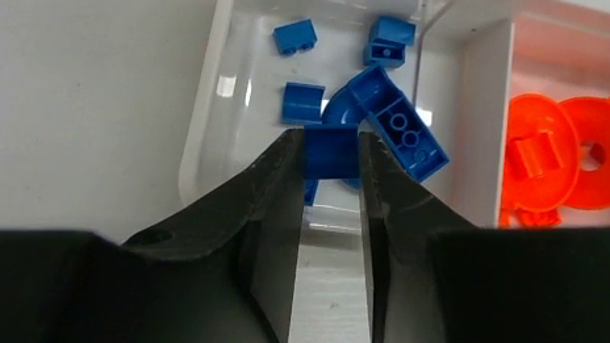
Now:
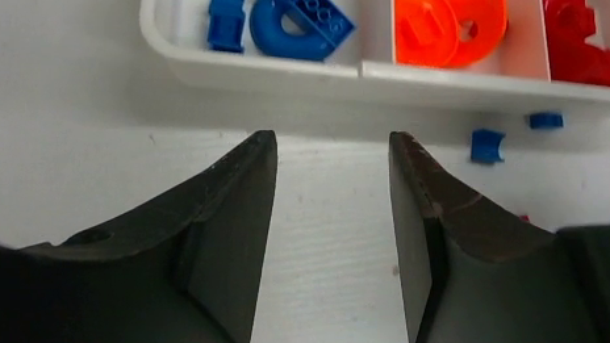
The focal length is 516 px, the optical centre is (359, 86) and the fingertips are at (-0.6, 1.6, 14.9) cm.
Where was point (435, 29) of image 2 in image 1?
[552, 160]
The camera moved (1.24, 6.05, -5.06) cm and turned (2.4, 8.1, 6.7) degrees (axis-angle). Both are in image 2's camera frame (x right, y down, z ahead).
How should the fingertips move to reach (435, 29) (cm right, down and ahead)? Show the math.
Match in image 1: (552, 160)
Lens distortion: small
With the camera's turn undone = (552, 160) rotated by (-2.4, -8.1, -6.7) degrees = (482, 160)
Parallax in y = 160 - 29 = 131 px
Pixels from centre = 160 - 86 = 74 px
Depth = (focal length * move down - pixels from centre * move ahead) / parallax = (516 * 6.05 - 74 * (-5.06)) / 131 = (3121.8 - (-374.44)) / 131 = 3496.24 / 131 = 26.7 cm
Right of the camera = (x - centre x) * depth / focal length = (435 - 359) * 26.7 / 516 = 3.9 cm
Down from the camera = (y - centre y) * depth / focal length = (29 - 86) * 26.7 / 516 = -2.9 cm
From the fingertips = (right, down, depth) - fingertips = (3.9, -2.9, 26.7) - (-0.6, 1.6, 14.9) = (4.5, -4.5, 11.8) cm
Between the fingers? no
